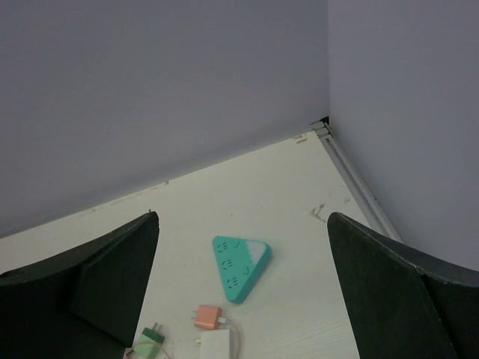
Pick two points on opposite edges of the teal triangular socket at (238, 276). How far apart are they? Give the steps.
Actual size ~ 13.1 cm
Opposite edges: (235, 304), (243, 238)
Apparent size = sqrt((243 - 235)**2 + (304 - 238)**2) = 66 px
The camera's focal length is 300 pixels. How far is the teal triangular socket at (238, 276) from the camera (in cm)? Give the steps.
Distance = focal length * actual size / apparent size = 300 * 13.1 / 66 = 59.5 cm
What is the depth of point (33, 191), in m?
0.813
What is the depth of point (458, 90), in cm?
35.5
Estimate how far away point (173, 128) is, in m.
0.763
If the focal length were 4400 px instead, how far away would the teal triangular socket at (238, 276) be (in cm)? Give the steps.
Distance = focal length * actual size / apparent size = 4400 * 13.1 / 66 = 873.3 cm
